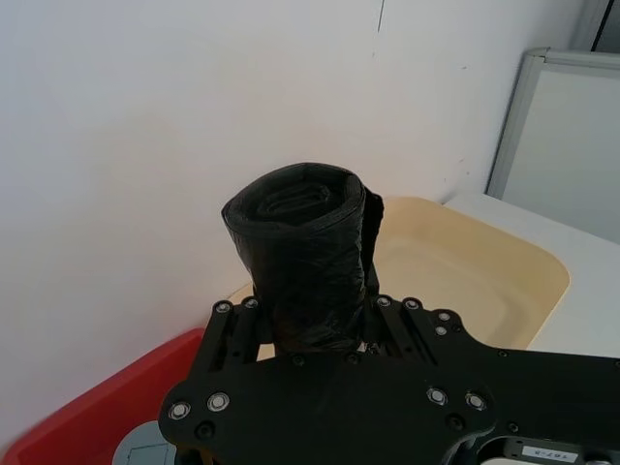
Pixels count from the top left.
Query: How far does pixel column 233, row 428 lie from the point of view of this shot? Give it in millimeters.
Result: About 92 millimeters.
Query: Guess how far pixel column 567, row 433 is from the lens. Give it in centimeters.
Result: Its depth is about 10.1 centimeters.
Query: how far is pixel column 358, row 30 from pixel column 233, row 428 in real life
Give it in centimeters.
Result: Around 40.4 centimeters.
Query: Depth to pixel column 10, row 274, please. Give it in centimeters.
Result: The depth is 25.8 centimeters.
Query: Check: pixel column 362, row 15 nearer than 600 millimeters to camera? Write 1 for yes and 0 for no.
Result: 1
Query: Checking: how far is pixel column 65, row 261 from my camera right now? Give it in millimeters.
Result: Roughly 280 millimeters.
